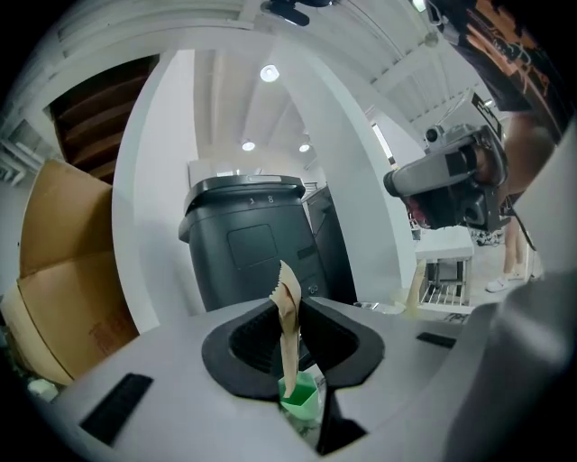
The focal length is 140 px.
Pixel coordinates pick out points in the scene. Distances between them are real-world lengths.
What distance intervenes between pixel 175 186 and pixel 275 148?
4689mm

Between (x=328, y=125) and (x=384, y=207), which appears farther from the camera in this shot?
(x=328, y=125)

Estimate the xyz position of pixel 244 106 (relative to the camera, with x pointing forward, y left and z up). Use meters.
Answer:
(2.865, 1.212, 3.399)

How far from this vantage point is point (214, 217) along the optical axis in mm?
397

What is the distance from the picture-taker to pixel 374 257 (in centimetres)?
48.1

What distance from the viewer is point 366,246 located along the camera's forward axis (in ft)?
1.659

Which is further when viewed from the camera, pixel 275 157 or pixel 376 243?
pixel 275 157

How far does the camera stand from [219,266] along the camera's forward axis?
37.5cm

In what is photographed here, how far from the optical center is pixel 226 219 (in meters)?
0.414

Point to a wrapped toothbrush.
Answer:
(288, 353)

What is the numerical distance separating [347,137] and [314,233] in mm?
647

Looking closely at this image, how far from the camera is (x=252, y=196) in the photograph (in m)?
0.472

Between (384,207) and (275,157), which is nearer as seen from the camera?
(384,207)

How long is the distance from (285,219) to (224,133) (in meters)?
4.801

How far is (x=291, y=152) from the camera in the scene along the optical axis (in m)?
4.684

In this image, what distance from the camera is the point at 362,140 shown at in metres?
0.412

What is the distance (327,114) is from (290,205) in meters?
0.456

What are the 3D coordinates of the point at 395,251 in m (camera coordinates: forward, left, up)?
(0.404, -0.371, -0.071)
